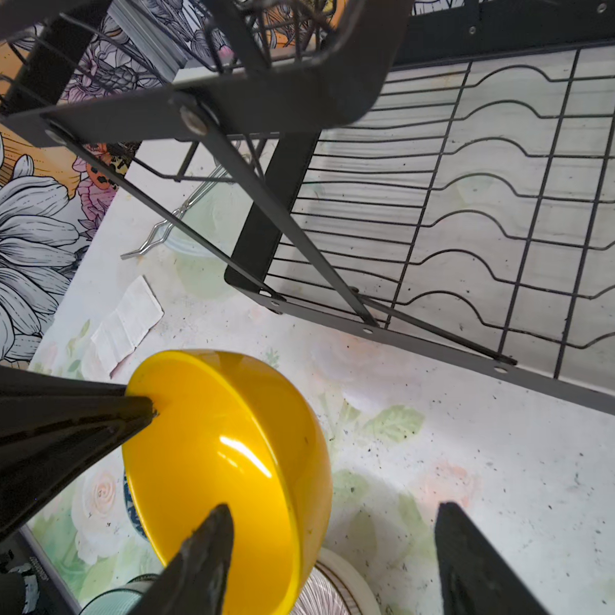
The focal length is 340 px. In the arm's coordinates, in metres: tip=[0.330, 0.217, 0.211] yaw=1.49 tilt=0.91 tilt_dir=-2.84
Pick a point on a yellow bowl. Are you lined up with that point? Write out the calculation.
Yellow bowl: at (233, 445)
Where the gripper would land, going straight down: (443, 482)
Error right in the picture: about -0.081 m
Error up in the picture: about 0.023 m
Picture right, in the arm's axes = (cos(yaw), sin(yaw)) = (cos(1.49), sin(1.49)) = (0.081, 0.997)
Picture up, in the arm's axes = (-sin(yaw), cos(yaw)) = (-0.997, 0.081)
Move = error right * picture right + error up * picture up = -0.081 * (0.081, 0.997) + 0.023 * (-0.997, 0.081) = (-0.029, -0.079) m
Goal = tip + move = (0.330, 0.217) + (-0.029, -0.079) = (0.301, 0.138) m
Distance to move = sqrt((-0.029)^2 + (-0.079)^2) = 0.084 m
Lined up (within 0.02 m)? 0.084 >= 0.02, so no
